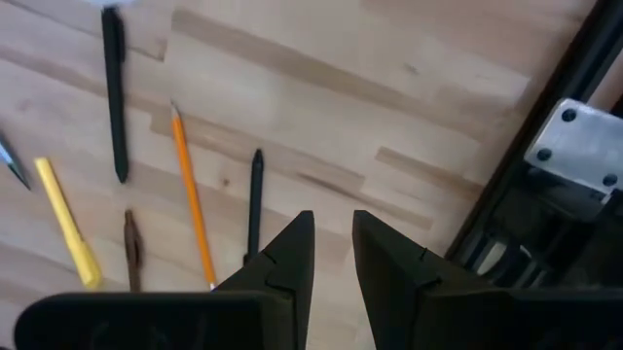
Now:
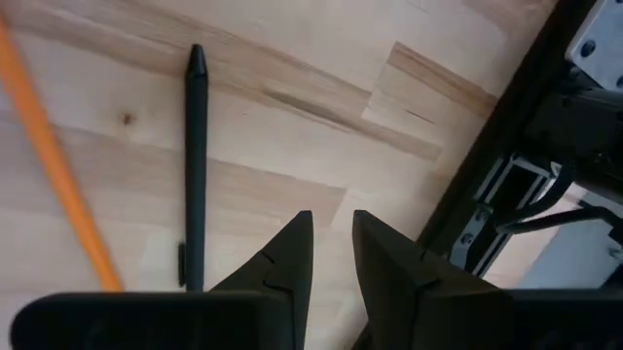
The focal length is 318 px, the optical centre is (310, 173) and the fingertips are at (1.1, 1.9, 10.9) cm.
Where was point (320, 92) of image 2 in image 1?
[332, 175]
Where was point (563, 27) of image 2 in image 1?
[525, 138]
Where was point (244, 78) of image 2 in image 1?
[286, 166]
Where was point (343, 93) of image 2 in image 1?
[347, 177]
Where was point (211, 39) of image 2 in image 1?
[267, 147]
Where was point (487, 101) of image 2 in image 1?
[470, 187]
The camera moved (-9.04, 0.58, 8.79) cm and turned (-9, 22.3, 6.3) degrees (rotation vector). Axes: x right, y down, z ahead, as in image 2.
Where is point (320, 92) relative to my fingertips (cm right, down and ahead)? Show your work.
Match in image 1: (332, 175)
Lens distortion: small
Without the rotation = (332, 175) rotated by (9, -22.3, -6.3) degrees = (201, 128)
Disparity in x = 201 - 320 = -119 px
Pixels from centre = 201 - 310 = -109 px
Depth = (focal length * move right - pixels from centre * move ahead) / disparity = (318 * (-9.04) - (-109) * 8.79) / (-119) = (-2874.72 - (-958.11)) / (-119) = -1916.61 / (-119) = 16.1 cm
Right of the camera = (x - centre x) * depth / focal length = (320 - 310) * 16.1 / 318 = 0.5 cm
Down from the camera = (y - centre y) * depth / focal length = (92 - 173) * 16.1 / 318 = -4.1 cm
Offset = (right, down, depth) - fingertips = (0.5, -4.1, 16.1) - (1.1, 1.9, 10.9) = (-0.6, -6.0, 5.2) cm
Between the fingers? no
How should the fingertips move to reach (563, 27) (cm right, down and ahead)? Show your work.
Match in image 1: (525, 138)
Lens distortion: small
Without the rotation = (525, 138) rotated by (9, -22.3, -6.3) degrees = (373, 81)
Disparity in x = 373 - 563 = -190 px
Pixels from centre = 373 - 310 = 63 px
Depth = (focal length * move right - pixels from centre * move ahead) / disparity = (318 * (-9.04) - 63 * 8.79) / (-190) = (-2874.72 - 553.77) / (-190) = -3428.49 / (-190) = 18.0 cm
Right of the camera ~ 14.6 cm
Down from the camera ~ -8.4 cm
Offset = (right, down, depth) - fingertips = (14.6, -8.4, 18.0) - (1.1, 1.9, 10.9) = (13.5, -10.3, 7.1) cm
Between the fingers? no
